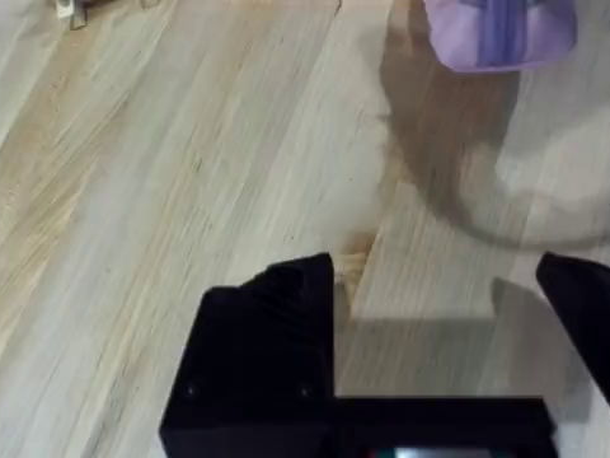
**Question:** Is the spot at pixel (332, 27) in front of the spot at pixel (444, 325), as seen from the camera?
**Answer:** No.

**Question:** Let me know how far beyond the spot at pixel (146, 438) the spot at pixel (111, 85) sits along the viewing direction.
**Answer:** Roughly 82 millimeters.

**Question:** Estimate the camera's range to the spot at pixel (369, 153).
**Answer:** Roughly 335 millimeters.

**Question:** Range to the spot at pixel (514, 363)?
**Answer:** Roughly 281 millimeters.

